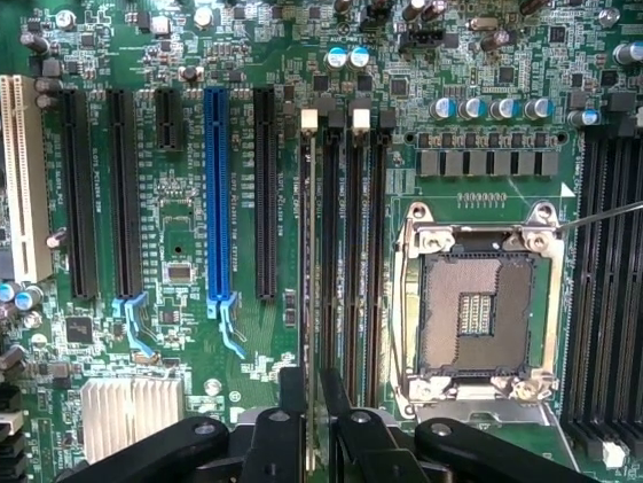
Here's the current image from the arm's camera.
Scanning the photo from left to right, which object comes up first: the bare CPU socket at (473, 317) or the ram at (307, 278)? Format: JSON
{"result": "the ram"}
With pixel columns counted from the left edge, is the centre column minus the bare CPU socket at (473, 317)'s column negative or positive? Format: JSON
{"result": "negative"}
